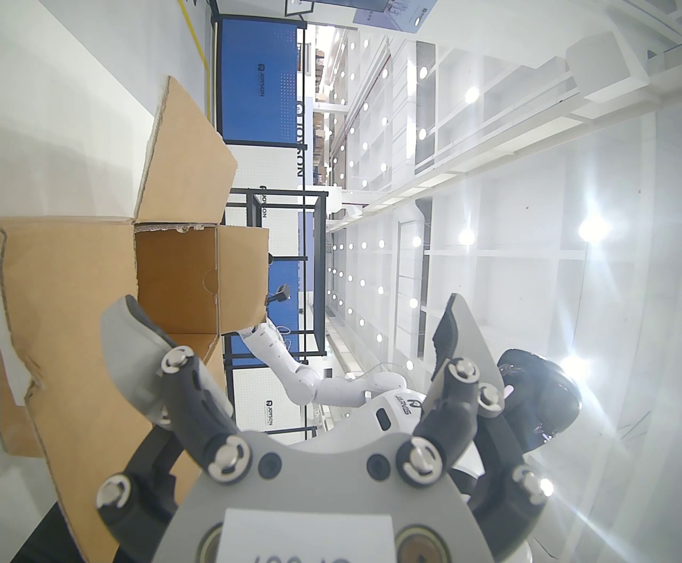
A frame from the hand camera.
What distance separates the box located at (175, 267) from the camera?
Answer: 0.50 m
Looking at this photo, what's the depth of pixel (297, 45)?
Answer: 2.83 m
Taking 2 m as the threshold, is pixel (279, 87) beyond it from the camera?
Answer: yes
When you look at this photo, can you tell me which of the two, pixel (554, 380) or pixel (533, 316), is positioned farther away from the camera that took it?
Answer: pixel (533, 316)
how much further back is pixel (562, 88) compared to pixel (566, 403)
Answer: 2.78 m
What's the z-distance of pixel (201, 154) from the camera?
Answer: 0.28 m
